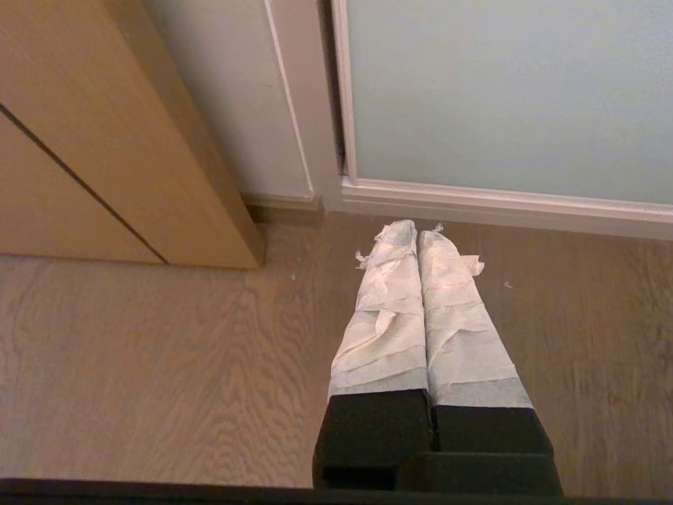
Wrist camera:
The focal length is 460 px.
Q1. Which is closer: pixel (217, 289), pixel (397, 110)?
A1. Pixel (397, 110), it seems.

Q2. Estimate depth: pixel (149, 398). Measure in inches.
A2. That's 27.9 inches.

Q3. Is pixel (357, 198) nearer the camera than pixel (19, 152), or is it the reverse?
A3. Should be pixel (19, 152).

